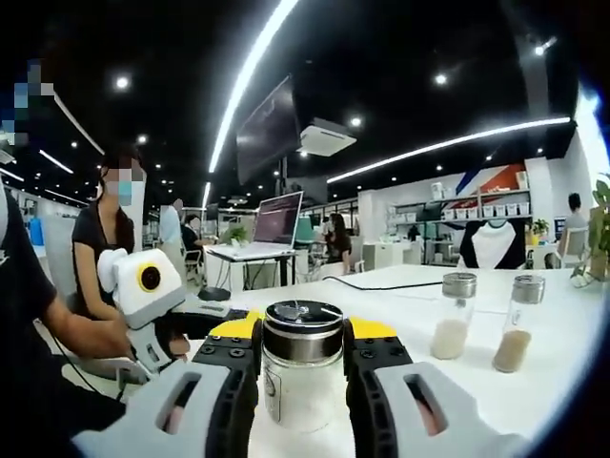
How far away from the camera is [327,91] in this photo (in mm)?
2387

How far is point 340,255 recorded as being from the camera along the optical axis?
7.715 feet

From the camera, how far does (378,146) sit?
12.844 ft

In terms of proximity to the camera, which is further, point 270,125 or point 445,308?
point 270,125

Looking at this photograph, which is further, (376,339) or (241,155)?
(241,155)

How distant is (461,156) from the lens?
3.67m

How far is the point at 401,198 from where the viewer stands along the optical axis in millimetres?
5263

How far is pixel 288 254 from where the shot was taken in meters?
0.75

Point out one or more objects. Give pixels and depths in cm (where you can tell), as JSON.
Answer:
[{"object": "dark metal cap", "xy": [303, 329], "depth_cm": 8.7}, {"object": "black cable", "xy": [400, 287]}, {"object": "white table", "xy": [562, 334]}, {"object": "seasoning bottle", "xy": [300, 377], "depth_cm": 8.4}]

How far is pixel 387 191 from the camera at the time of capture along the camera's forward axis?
5583 millimetres

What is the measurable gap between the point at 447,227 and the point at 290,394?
18.034 feet

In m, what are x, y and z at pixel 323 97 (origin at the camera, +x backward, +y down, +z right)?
(-2.539, -1.949, 0.314)

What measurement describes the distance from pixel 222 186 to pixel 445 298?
6085 mm

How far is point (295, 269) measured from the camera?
2237 mm

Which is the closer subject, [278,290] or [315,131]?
[278,290]

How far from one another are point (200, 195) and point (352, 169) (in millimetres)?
4530

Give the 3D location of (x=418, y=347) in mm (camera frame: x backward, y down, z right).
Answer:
(-238, 188, 183)

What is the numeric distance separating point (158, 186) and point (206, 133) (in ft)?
10.81
